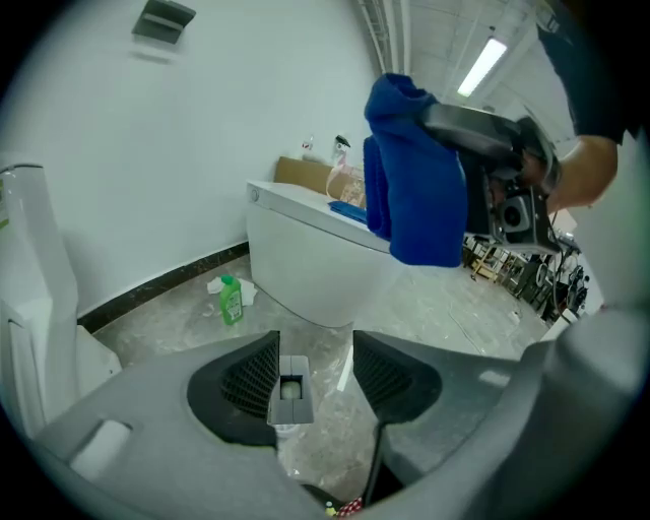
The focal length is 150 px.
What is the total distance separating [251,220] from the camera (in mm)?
599

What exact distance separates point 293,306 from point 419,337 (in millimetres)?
697

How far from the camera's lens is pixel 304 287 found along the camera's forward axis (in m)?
0.586

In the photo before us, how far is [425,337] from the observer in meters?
0.691

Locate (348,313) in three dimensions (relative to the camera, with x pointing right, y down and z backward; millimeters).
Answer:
(118, 226, -588)

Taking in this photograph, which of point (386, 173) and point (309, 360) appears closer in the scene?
point (386, 173)

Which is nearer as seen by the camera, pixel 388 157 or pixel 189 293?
pixel 388 157

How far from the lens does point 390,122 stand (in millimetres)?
73

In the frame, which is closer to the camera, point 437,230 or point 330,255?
point 437,230

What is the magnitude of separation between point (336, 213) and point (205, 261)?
2.392 feet

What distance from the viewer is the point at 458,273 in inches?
68.68

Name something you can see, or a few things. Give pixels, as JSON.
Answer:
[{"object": "toilet brush handle", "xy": [291, 389]}]

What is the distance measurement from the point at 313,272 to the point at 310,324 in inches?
10.76

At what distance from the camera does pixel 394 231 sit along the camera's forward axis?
0.373 feet

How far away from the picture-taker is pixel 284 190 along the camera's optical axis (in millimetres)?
564

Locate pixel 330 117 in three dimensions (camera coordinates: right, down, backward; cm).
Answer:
(10.3, -129.9, -112.9)

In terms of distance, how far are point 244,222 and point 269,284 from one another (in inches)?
17.67

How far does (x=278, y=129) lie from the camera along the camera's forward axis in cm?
76.1
